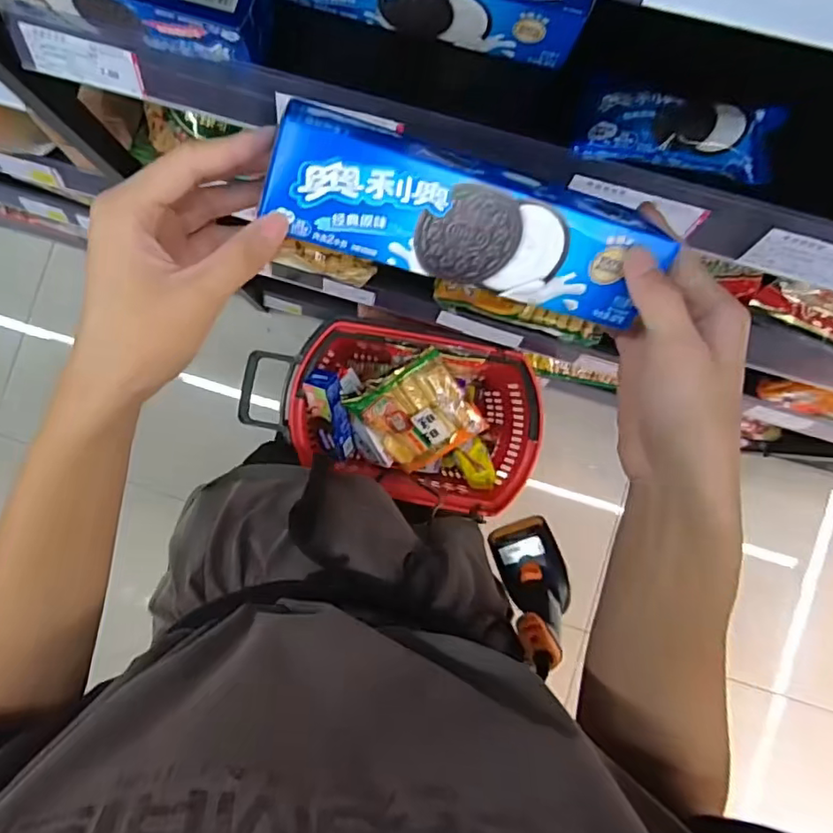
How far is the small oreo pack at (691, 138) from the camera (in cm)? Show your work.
Opposite edges: (585, 117), (770, 149)
True size ~ 12.2 cm
Apparent size = sqrt((770 - 585)**2 + (149 - 117)**2) = 188 px
Focal length ~ 570 px
Distance from the camera = focal length * true size / apparent size = 570 * 12.2 / 188 = 37.0 cm
